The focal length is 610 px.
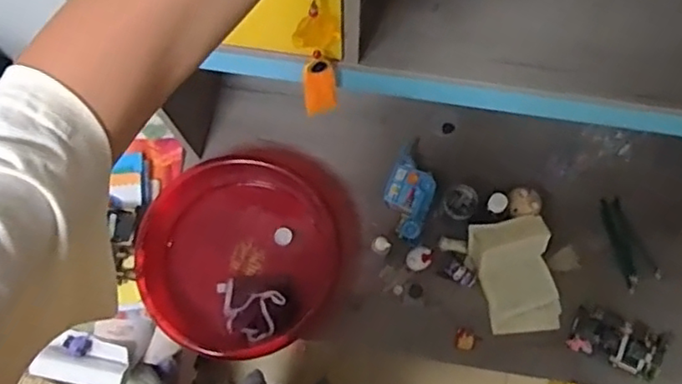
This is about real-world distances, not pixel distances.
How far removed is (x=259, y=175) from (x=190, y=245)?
18.4cm

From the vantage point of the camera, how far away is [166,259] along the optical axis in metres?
1.151

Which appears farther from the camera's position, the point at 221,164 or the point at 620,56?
the point at 221,164

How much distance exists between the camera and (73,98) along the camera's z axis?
275 millimetres

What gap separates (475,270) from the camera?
1114mm

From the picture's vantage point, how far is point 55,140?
0.268m

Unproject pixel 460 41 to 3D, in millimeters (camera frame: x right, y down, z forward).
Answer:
(144, -181, 736)

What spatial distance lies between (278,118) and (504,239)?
0.477 meters

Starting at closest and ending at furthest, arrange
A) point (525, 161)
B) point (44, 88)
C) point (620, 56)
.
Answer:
1. point (44, 88)
2. point (620, 56)
3. point (525, 161)

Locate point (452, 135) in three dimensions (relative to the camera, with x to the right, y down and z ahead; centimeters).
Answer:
(22.5, -11.4, 123.6)

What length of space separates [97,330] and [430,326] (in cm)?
64.6

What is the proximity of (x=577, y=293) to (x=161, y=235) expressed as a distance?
0.764 m

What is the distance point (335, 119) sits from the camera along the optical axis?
117.8 cm

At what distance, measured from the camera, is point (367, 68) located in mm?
719

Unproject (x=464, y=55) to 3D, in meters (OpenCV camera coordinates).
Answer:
(0.148, -0.165, 0.739)

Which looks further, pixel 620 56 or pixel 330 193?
pixel 330 193

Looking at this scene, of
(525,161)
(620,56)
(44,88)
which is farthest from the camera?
(525,161)

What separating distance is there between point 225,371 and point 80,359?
25.84 inches

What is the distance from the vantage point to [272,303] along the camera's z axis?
1.098m

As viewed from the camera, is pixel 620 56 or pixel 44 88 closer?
pixel 44 88

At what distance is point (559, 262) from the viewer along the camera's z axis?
1080 millimetres

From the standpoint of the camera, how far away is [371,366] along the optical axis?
164.5cm

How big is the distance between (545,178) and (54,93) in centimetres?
104.7
